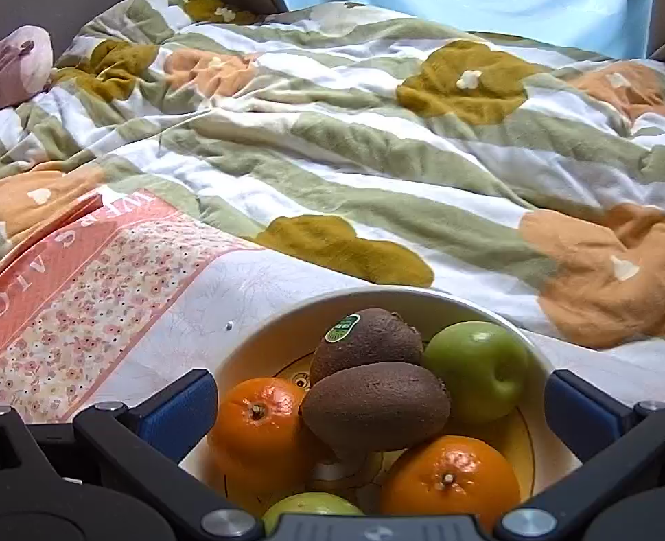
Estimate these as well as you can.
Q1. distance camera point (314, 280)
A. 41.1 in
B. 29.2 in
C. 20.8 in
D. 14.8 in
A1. D

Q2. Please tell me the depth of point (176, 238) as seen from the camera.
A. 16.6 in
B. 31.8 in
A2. A

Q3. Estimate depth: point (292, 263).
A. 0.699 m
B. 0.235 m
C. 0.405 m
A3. C

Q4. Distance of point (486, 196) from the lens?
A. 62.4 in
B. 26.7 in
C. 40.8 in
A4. B

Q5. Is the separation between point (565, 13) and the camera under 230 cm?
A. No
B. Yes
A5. B

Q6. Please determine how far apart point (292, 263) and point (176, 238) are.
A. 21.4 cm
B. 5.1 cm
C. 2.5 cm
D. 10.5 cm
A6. D

